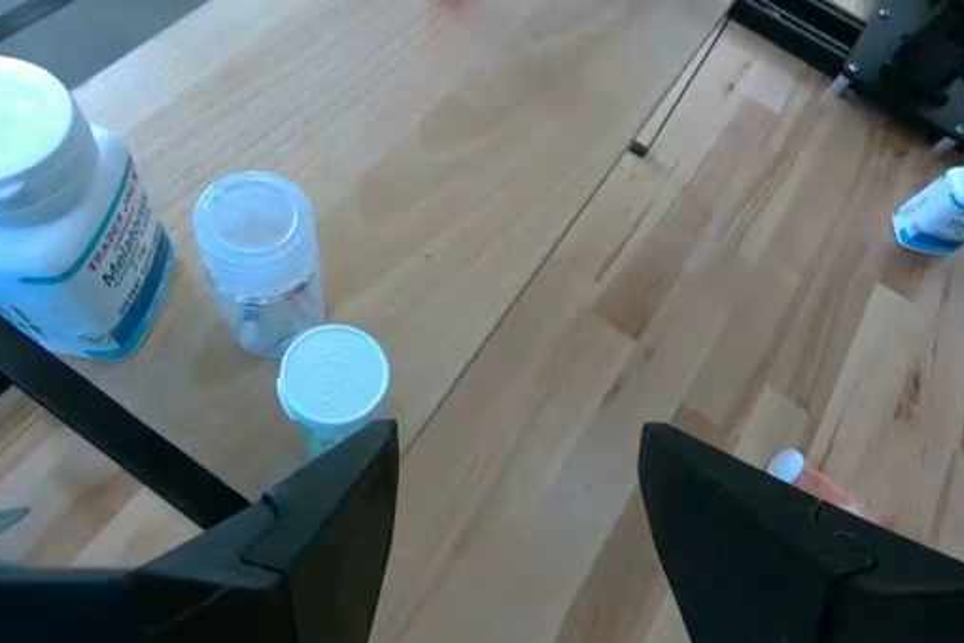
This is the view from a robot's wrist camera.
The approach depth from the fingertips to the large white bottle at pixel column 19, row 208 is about 5 centimeters.
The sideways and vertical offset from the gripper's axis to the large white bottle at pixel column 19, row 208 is 12 centimeters left and 4 centimeters up.
